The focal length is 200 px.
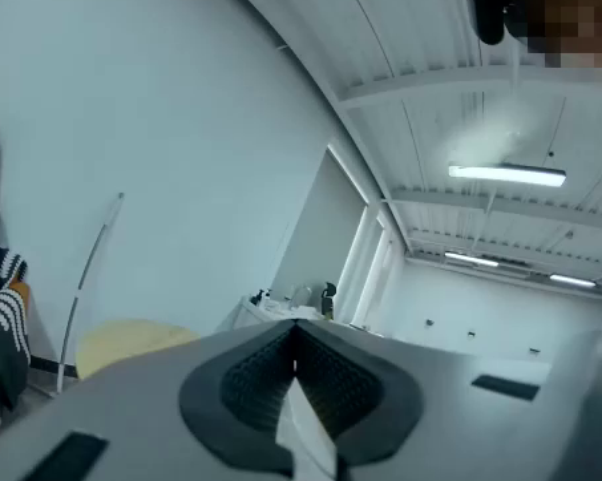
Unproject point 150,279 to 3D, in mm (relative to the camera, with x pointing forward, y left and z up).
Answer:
(934, 812, -227)

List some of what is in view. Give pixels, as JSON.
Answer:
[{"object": "plate", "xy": [308, 457]}]

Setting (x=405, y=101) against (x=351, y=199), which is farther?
(x=351, y=199)

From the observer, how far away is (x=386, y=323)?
404.7 cm

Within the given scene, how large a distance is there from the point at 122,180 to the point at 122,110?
341 millimetres

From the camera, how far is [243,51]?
0.974 metres

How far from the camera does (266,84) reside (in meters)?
1.169

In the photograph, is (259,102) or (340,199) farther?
(340,199)

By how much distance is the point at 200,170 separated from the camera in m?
1.017

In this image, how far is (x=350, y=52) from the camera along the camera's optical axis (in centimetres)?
121.1

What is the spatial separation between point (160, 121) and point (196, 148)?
240 millimetres

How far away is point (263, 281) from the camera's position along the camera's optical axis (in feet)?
5.041

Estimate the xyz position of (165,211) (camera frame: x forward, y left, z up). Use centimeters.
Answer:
(93.1, 71.7, 14.2)

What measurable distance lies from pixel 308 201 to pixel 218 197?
868 mm

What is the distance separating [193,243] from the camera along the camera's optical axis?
3.547 feet

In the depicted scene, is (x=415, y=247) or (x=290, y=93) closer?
(x=290, y=93)

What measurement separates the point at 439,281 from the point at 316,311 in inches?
124.59

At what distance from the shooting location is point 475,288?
329.8 centimetres
